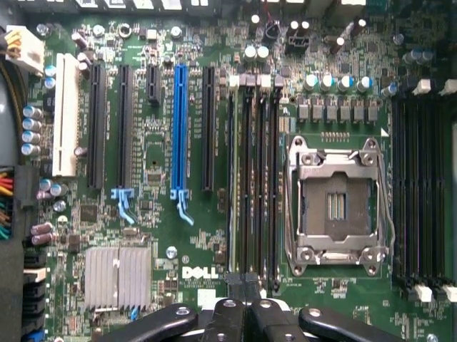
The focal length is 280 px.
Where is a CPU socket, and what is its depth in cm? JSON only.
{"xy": [335, 206], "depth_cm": 21.1}
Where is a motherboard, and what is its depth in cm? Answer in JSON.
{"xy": [158, 142], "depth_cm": 21.2}
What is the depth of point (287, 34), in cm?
21.4
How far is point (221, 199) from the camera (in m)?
0.21
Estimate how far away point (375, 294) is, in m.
0.21
